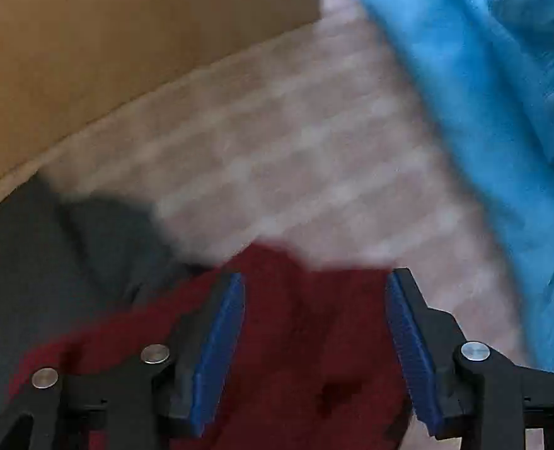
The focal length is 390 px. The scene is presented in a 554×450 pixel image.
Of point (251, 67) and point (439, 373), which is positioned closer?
point (439, 373)

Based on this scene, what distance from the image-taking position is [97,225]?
0.20 meters

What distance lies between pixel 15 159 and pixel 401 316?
26.1 cm

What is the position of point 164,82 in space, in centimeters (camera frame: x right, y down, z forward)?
(-7.3, -8.8, 22.7)

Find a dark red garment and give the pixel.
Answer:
(283, 429)

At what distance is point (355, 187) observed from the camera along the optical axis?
0.19 m

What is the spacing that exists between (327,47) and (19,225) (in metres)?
0.22

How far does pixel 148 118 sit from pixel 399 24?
0.17m

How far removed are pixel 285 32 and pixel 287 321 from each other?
0.568 ft

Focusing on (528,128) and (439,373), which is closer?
(439,373)

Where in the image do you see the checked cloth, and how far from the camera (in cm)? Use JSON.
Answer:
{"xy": [271, 140], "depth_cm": 20.4}

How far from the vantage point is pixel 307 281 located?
183 millimetres

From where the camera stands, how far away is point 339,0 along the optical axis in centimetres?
22.5

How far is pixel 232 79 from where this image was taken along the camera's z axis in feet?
0.71

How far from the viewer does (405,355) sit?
0.292 ft

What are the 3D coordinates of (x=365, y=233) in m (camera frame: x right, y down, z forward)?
(0.043, 0.004, 0.186)

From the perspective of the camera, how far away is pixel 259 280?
18.1 cm

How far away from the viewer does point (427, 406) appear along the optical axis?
69 mm
